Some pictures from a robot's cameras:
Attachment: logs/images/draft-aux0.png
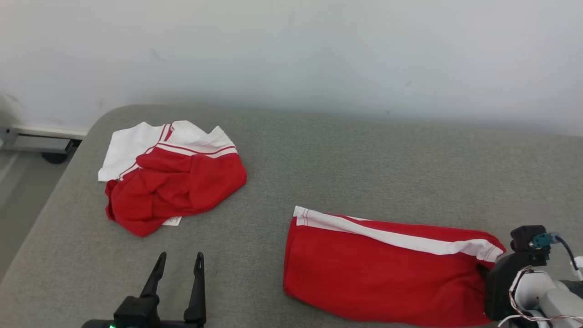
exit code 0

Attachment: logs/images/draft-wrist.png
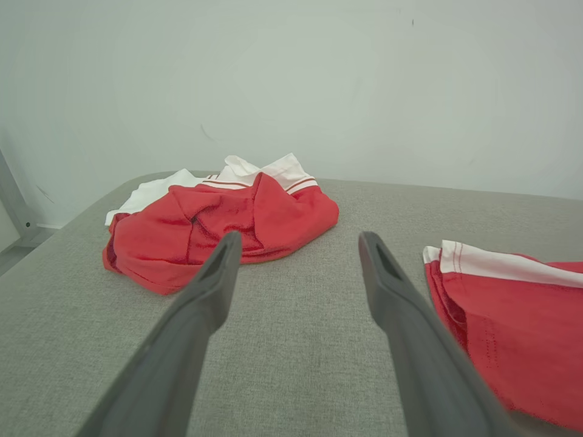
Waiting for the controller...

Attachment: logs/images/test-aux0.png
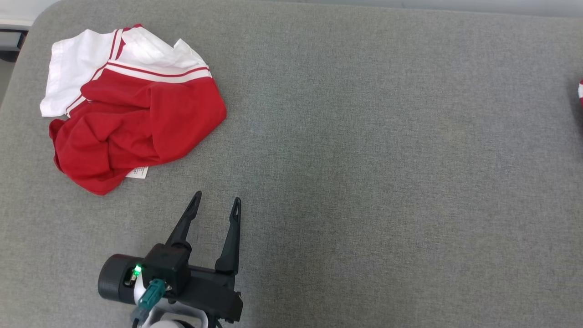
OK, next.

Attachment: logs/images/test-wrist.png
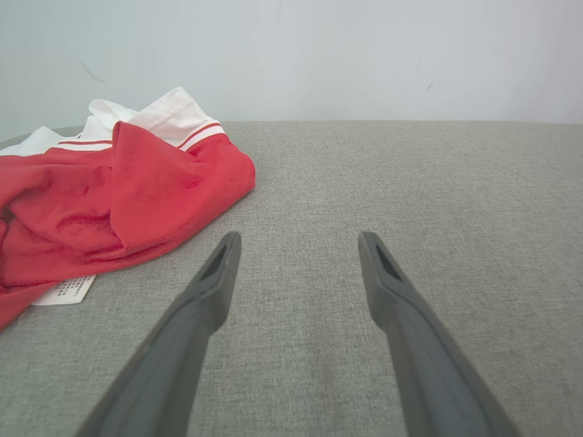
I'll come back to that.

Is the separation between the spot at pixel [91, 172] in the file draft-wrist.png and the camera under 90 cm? Yes
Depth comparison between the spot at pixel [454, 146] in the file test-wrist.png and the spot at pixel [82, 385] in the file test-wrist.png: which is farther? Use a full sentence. Out of the spot at pixel [454, 146] in the file test-wrist.png and the spot at pixel [82, 385] in the file test-wrist.png, the one further from the camera is the spot at pixel [454, 146] in the file test-wrist.png.
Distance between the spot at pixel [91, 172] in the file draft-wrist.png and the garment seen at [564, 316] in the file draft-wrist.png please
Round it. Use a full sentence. Between the spot at pixel [91, 172] in the file draft-wrist.png and the garment seen at [564, 316] in the file draft-wrist.png, the distance is 83 cm.
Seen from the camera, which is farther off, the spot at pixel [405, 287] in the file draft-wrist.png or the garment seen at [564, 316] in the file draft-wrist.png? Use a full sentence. Ranking the spot at pixel [405, 287] in the file draft-wrist.png and the garment seen at [564, 316] in the file draft-wrist.png by depth, the farther comes out as the garment seen at [564, 316] in the file draft-wrist.png.
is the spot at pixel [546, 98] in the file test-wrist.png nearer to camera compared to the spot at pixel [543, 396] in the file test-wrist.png No
